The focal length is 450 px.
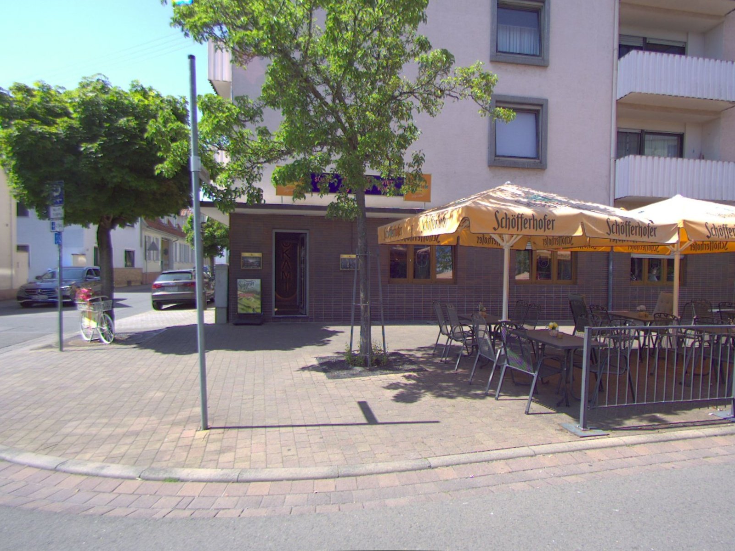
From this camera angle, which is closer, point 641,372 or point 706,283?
point 641,372

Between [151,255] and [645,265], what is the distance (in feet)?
121

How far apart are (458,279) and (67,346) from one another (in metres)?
9.03

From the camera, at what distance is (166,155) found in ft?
22.5

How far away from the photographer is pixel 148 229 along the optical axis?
38.5 m

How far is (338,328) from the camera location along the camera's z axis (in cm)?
1027

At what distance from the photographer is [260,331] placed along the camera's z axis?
9922 mm

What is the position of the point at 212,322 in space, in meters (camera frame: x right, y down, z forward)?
(-3.78, 1.11, 11.34)

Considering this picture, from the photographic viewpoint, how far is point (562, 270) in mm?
13672

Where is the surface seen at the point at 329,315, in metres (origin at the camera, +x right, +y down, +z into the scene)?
(-1.01, 1.04, 12.12)

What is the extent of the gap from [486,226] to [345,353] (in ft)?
10.9

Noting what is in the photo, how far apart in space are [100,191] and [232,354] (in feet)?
13.3

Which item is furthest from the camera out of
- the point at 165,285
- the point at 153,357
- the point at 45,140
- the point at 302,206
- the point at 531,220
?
the point at 165,285

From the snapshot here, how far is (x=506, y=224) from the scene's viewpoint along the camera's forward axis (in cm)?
477

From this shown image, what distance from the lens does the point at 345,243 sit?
12.1m

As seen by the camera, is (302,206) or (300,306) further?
(300,306)

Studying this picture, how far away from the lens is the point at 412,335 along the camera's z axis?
9.36 meters

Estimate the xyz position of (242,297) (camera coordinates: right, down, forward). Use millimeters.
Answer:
(-3091, 535, 11434)

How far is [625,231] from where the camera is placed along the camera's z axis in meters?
5.22

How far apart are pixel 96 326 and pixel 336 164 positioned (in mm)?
6719

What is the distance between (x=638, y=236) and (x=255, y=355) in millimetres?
5891

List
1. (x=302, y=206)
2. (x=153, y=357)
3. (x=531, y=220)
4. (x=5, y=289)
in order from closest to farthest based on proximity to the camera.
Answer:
1. (x=531, y=220)
2. (x=153, y=357)
3. (x=302, y=206)
4. (x=5, y=289)
